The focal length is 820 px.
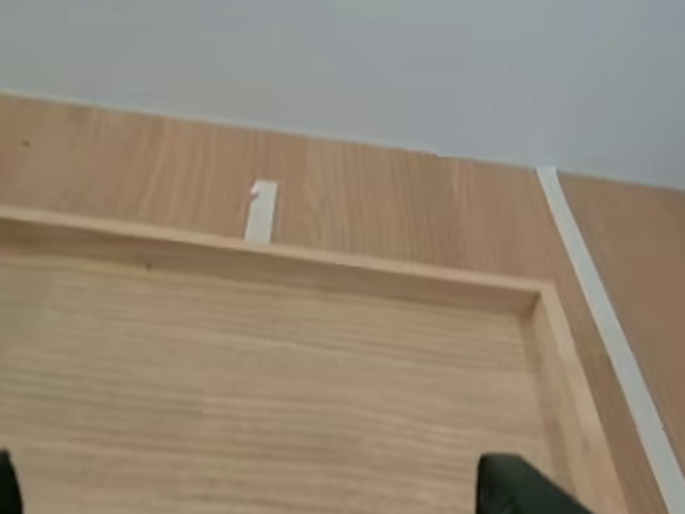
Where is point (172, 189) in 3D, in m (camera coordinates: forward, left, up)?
(0.410, 0.085, 0.034)

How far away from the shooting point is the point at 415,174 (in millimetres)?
460

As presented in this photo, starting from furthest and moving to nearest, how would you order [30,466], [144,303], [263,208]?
[263,208] > [144,303] > [30,466]

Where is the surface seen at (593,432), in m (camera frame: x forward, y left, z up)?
(0.279, -0.085, -0.060)

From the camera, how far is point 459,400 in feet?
1.001

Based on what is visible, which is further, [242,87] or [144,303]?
[242,87]

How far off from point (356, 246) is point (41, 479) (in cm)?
19.0

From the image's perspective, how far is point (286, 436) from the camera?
278 mm

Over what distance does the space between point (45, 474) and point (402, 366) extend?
0.440 ft

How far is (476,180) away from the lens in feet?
1.521

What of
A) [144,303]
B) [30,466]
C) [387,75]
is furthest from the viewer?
[387,75]

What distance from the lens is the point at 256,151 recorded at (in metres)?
0.453

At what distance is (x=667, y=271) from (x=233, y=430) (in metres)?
0.249

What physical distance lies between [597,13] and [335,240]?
190 mm

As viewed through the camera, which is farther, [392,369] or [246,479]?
[392,369]

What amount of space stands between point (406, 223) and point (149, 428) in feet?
0.622

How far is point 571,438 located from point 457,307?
8.2 cm

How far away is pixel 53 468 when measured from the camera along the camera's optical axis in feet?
0.829

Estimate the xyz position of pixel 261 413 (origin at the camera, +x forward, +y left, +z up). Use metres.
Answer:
(0.285, 0.028, -0.055)

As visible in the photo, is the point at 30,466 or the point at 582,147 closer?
the point at 30,466

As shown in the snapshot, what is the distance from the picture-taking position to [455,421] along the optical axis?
29.6 cm

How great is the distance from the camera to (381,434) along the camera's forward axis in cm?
28.5

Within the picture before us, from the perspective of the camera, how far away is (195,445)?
0.883 feet
